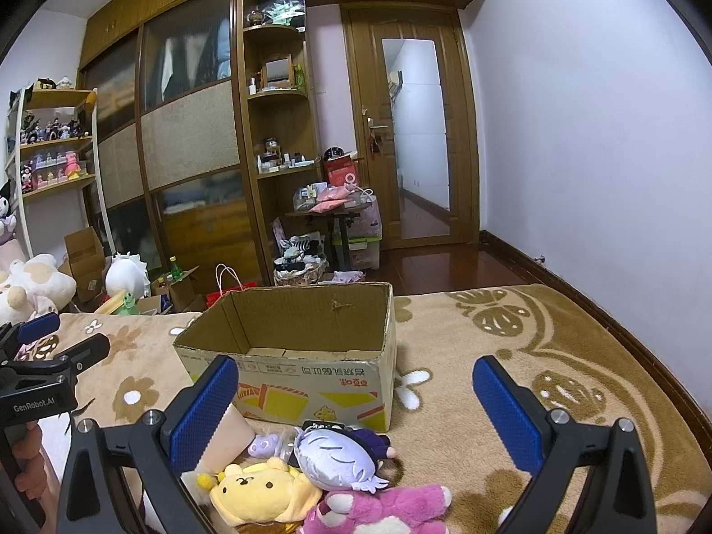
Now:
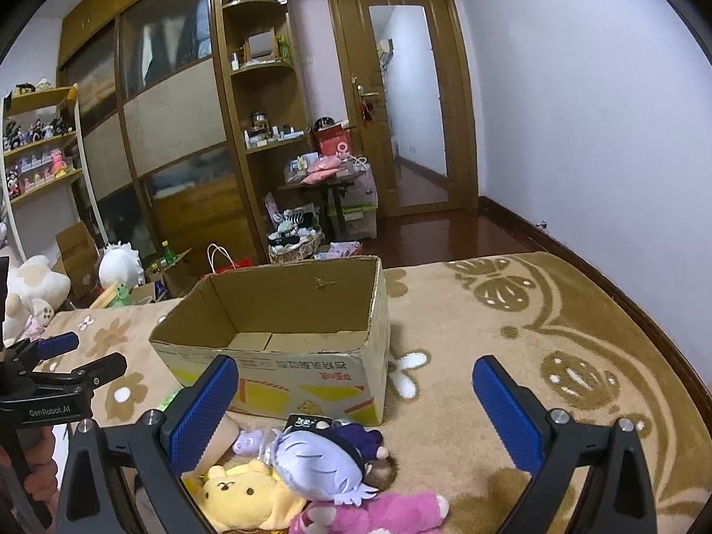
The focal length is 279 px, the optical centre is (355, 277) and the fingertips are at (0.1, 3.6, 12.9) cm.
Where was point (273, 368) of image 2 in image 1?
[297, 374]
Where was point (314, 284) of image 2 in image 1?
[330, 305]
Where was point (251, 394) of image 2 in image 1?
[270, 399]
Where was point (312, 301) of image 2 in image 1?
[327, 321]
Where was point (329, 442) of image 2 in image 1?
[347, 438]
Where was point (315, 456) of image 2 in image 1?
[336, 448]
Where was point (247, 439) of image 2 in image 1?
[262, 442]
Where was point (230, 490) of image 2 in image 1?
[248, 484]
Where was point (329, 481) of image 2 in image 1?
[348, 471]
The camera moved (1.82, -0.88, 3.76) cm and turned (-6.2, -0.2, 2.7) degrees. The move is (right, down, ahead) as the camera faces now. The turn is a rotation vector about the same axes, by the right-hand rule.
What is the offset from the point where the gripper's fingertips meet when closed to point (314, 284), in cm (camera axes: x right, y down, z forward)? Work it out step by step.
Match in image 1: (330, 305)
Lens distortion: small
Corrected for the turn = (330, 305) rotated by (6.2, 0.2, -2.7) degrees = (332, 276)
Shift in x = 332 - 314 = 18 px
Pixels from centre = 332 - 355 = -23 px
Depth = (focal length * move right - pixels from centre * move ahead) / shift = (279 * 1.82 - (-23) * 3.76) / 18 = (507.78 - (-86.48)) / 18 = 594.26 / 18 = 33.0 cm
Right of the camera ≈ -5.0 cm
Down from the camera ≈ 0.8 cm
From the fingertips = (right, down, depth) - fingertips = (-5.0, 0.8, 33.0) - (0.1, 3.6, 12.9) = (-5.1, -2.8, 20.1) cm
Would the fingertips close on that exact spot? no
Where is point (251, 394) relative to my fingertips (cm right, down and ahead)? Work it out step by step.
Match in image 1: (270, 399)
Lens distortion: too large to triangulate
Estimated depth ≈ 24.3 cm
Right of the camera ≈ -10.2 cm
Down from the camera ≈ 11.5 cm
From the fingertips = (right, down, depth) - fingertips = (-10.2, 11.5, 24.3) - (0.1, 3.6, 12.9) = (-10.3, 7.9, 11.4) cm
Would the fingertips close on that exact spot? no
